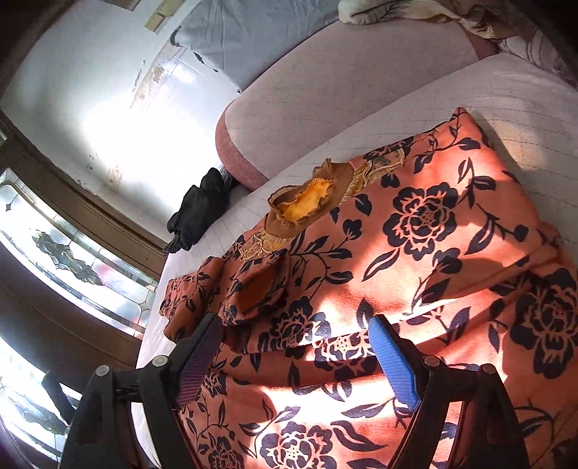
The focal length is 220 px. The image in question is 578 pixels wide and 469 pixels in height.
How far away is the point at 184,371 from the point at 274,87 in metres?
0.534

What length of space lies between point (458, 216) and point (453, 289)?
6.1 centimetres

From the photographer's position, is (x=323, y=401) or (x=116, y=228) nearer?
(x=323, y=401)

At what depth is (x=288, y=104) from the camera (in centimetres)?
40.5

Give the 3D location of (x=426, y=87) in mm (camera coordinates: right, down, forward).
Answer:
(255, -318, 277)

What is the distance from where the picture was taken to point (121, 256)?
964 millimetres

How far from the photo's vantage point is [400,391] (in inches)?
2.74

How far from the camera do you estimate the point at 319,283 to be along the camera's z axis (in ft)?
0.662

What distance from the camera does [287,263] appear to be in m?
0.255

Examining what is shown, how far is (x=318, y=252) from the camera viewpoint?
22.7 cm

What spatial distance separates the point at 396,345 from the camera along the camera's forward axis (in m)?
0.083

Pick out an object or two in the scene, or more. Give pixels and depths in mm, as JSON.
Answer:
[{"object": "garment", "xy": [426, 231], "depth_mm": 156}]

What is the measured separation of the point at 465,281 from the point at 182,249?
0.734m

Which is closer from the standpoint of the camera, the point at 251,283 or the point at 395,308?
the point at 395,308

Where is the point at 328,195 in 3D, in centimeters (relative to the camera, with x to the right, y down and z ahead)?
(4.6, -7.5, 27.9)

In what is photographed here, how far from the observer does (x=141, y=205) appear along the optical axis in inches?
42.37

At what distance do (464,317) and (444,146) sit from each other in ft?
0.544

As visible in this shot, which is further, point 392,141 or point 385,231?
point 392,141
